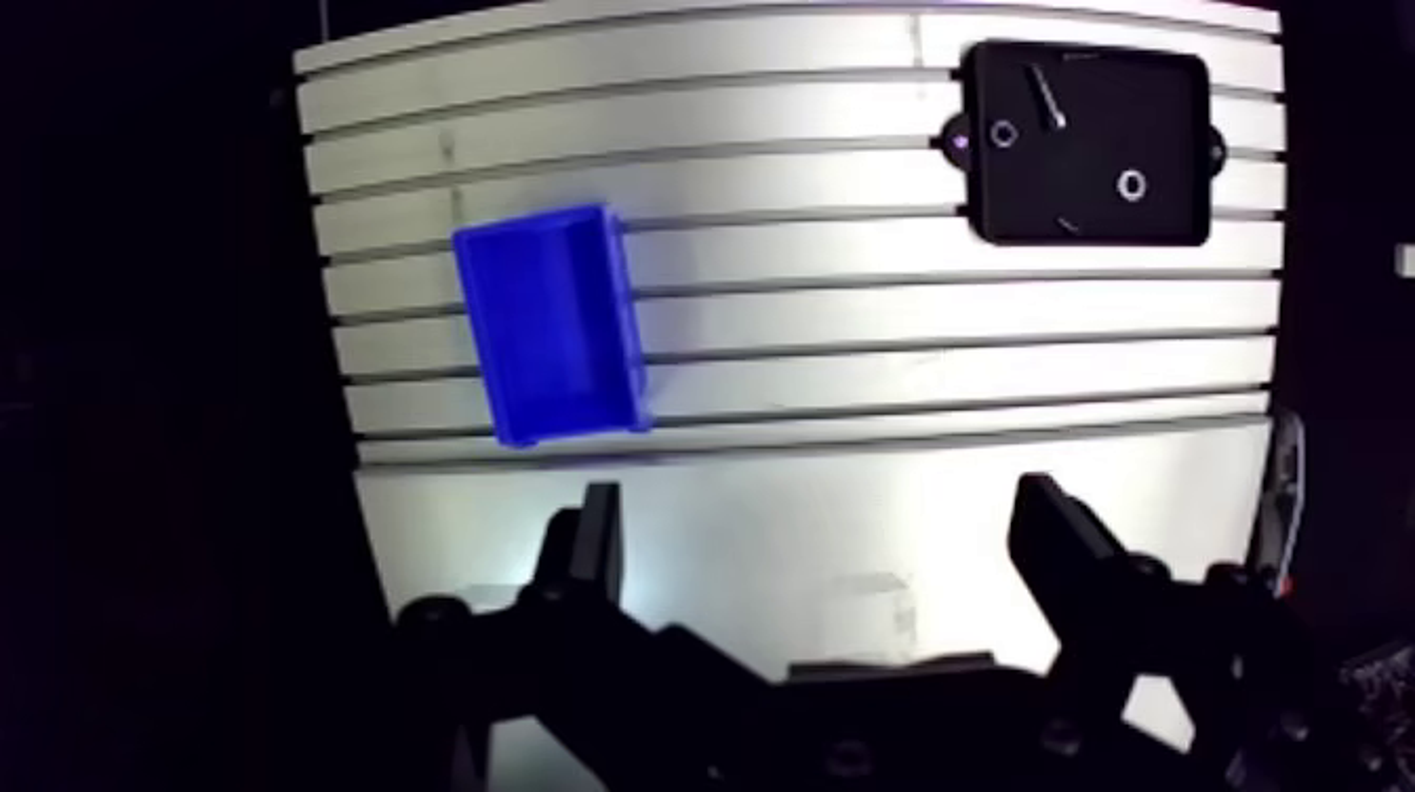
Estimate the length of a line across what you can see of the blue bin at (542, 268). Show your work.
True size ≈ 10.7 cm
Opposite edges: (477, 342), (633, 314)
Size in the image = √((633 - 477)² + (342 - 314)²) = 158 px
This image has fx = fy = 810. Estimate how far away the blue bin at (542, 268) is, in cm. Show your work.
Distance = focal length × true size / size in the image = 810 × 10.7 / 158 = 54.9 cm
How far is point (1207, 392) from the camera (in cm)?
57.8
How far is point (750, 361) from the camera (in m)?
0.598
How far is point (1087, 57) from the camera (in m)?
0.500
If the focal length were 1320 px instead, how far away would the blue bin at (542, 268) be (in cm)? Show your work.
Distance = focal length × true size / size in the image = 1320 × 10.7 / 158 = 89.4 cm
